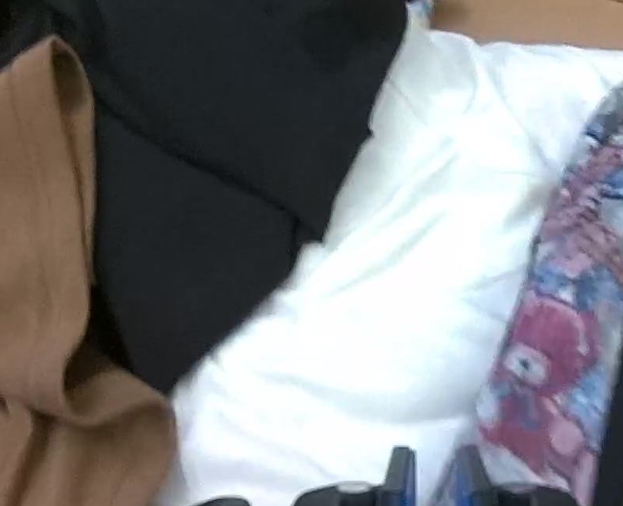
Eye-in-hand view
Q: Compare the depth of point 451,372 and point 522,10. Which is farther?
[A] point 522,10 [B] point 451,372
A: A
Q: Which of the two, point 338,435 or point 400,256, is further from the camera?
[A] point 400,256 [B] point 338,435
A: A
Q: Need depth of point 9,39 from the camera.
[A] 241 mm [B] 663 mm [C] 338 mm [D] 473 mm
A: A
